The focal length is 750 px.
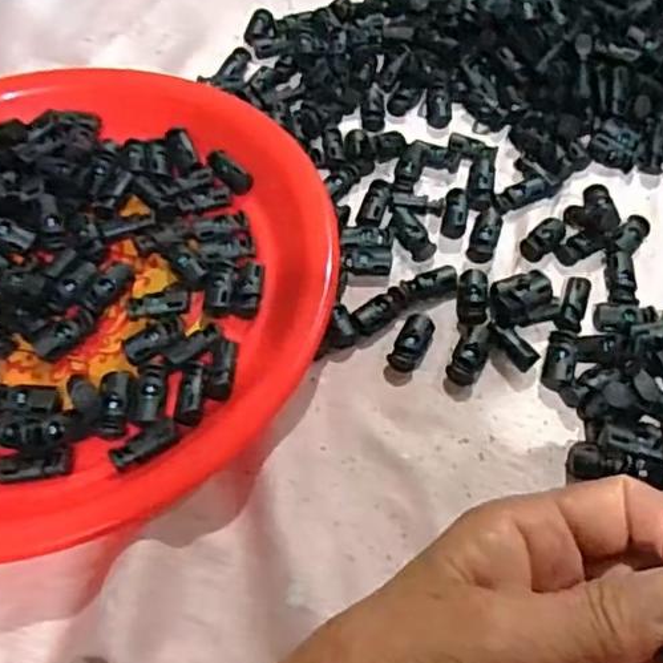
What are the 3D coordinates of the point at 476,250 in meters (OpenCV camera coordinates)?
(0.071, -0.040, 0.364)

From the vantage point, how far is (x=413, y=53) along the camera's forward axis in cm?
43.9

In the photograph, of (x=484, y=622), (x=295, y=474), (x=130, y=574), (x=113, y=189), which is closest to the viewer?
(x=484, y=622)

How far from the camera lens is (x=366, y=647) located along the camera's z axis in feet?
0.639

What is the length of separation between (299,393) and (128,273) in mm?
102

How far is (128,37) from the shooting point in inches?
18.50

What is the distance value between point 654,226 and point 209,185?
0.230m

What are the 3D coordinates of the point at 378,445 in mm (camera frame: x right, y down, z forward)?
(20, 48, 316)

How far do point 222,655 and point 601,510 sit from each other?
143mm

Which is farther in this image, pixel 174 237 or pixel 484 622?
pixel 174 237

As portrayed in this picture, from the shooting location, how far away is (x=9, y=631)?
0.929 ft

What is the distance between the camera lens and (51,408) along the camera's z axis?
31.8 centimetres

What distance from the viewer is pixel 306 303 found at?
331mm

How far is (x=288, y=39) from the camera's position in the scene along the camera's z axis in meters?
0.453

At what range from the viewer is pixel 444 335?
343 mm

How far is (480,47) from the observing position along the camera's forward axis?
0.432 meters

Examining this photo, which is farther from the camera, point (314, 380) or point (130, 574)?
point (314, 380)

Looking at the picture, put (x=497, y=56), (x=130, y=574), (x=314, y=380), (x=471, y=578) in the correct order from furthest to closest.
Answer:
(x=497, y=56) → (x=314, y=380) → (x=130, y=574) → (x=471, y=578)

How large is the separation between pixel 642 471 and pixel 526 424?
0.164 ft

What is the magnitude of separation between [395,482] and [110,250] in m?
0.175

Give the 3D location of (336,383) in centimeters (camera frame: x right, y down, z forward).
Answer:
(0.3, 2.3, 33.4)

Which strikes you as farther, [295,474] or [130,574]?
[295,474]

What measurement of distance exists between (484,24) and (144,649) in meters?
0.369
